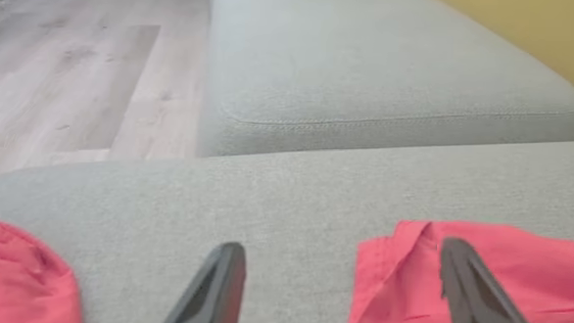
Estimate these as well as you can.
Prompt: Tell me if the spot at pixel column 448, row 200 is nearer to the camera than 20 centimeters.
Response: no

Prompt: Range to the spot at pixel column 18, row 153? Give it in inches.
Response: 50.7 inches

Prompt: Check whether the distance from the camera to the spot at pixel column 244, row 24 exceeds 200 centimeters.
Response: no

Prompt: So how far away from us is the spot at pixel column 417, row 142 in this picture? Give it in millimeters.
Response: 643 millimeters

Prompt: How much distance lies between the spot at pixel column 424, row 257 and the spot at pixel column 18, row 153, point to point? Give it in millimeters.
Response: 1242 millimeters

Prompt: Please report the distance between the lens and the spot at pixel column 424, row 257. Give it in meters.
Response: 0.290 meters

